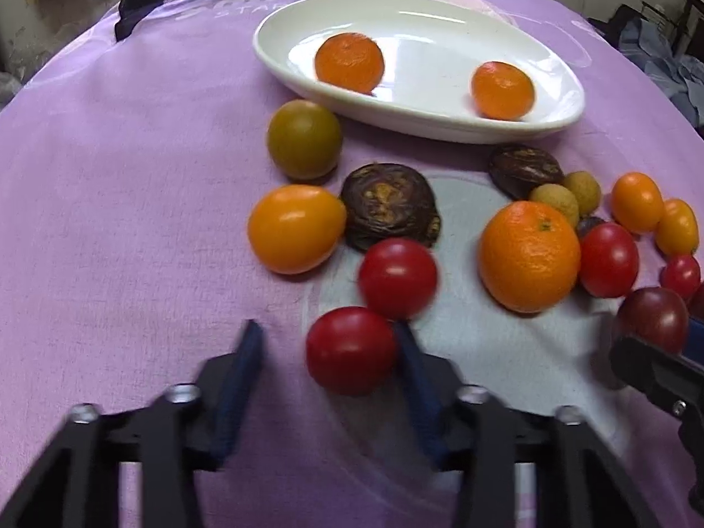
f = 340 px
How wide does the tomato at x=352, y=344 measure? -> 2.9cm
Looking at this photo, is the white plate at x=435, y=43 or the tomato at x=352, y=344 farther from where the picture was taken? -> the white plate
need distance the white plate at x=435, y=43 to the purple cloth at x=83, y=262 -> 32.1cm
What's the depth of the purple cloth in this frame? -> 14.6cm
